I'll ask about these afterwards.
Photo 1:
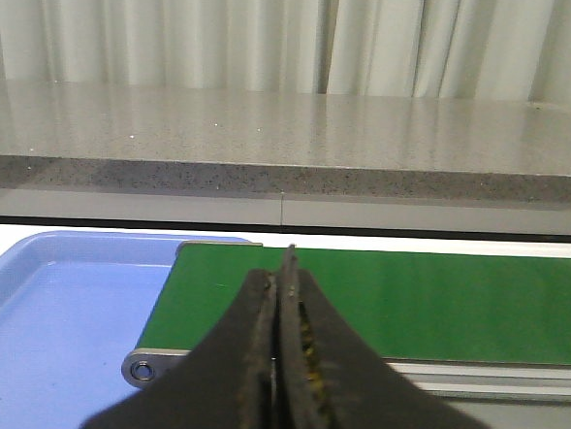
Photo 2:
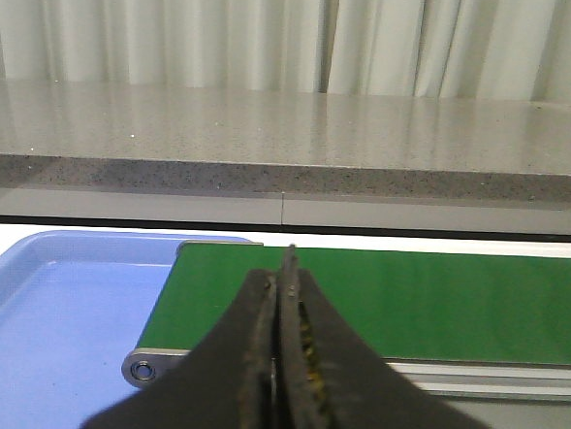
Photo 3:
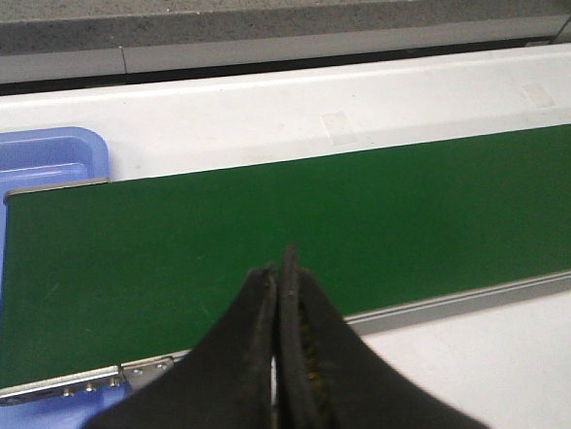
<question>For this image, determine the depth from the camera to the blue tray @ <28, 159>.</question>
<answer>About 454 millimeters</answer>
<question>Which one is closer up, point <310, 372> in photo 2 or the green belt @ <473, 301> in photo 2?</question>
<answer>Point <310, 372> in photo 2</answer>
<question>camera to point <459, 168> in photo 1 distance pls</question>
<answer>About 613 millimeters</answer>
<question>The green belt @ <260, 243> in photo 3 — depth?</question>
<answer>About 382 millimeters</answer>
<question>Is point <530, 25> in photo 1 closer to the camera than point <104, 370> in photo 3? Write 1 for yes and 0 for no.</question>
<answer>0</answer>
